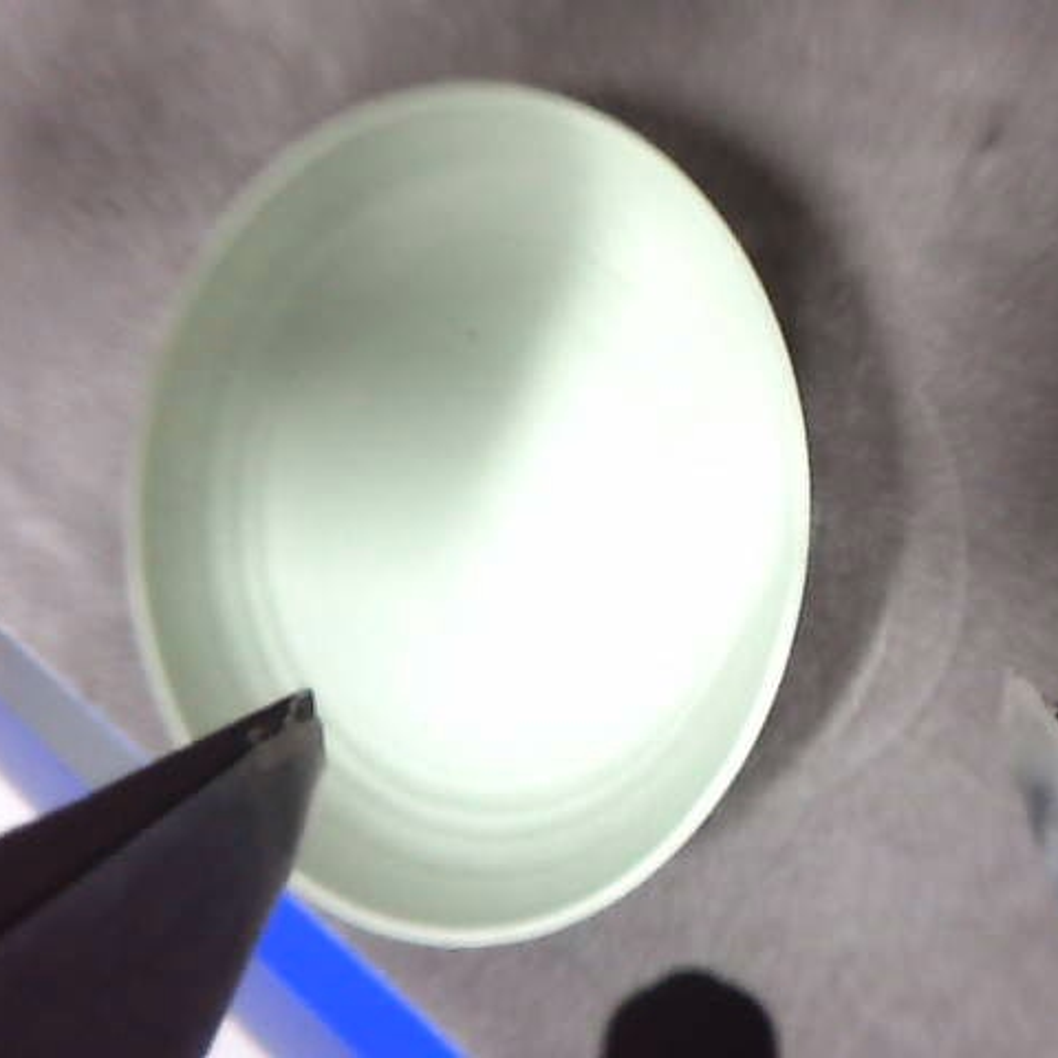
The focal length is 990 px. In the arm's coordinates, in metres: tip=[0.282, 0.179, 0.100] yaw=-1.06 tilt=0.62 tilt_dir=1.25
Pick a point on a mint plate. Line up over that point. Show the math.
Mint plate: pixel (483, 488)
Where the gripper would land: (850, 677)
Offset right in the picture ≈ -0.093 m
Offset up in the picture ≈ 0.043 m
Picture right, in the arm's axes = (cos(yaw), sin(yaw)) = (cos(-1.06), sin(-1.06)) = (0.489, -0.872)
Picture up, in the arm's axes = (-sin(yaw), cos(yaw)) = (0.872, 0.489)
Move = offset right × picture right + offset up × picture up = -0.093 × (0.489, -0.872) + 0.043 × (0.872, 0.489) = (-0.008, 0.102) m
New position = tip + move = (0.282, 0.179) + (-0.008, 0.102) = (0.274, 0.281) m
Length of the move = √((-0.008)² + 0.102²) = 0.102 m
Lined up to begin with (within 0.02 m)? 0.102 ≥ 0.02, so no
